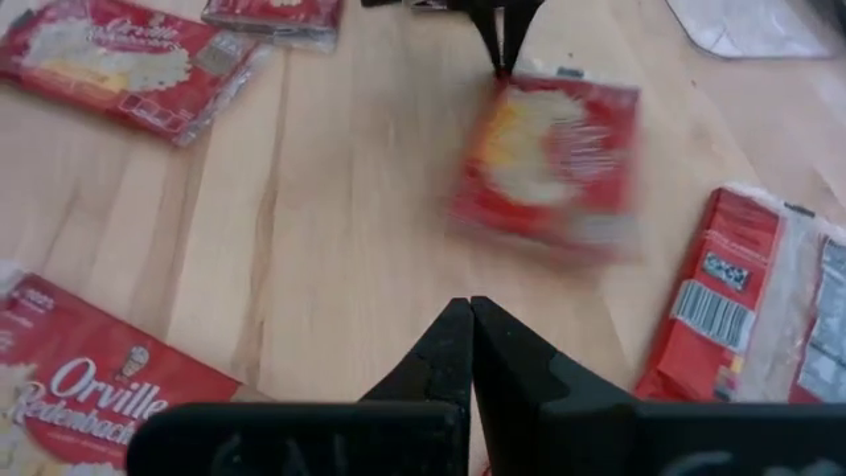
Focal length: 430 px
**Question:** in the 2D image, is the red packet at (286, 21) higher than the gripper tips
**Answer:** Yes.

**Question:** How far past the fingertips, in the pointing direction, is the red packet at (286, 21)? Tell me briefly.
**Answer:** It's 26.9 cm.

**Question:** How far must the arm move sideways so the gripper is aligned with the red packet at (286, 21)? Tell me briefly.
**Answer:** About 11.8 cm left.

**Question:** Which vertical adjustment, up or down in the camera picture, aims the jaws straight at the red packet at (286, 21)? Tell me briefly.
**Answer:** Move up in the image.

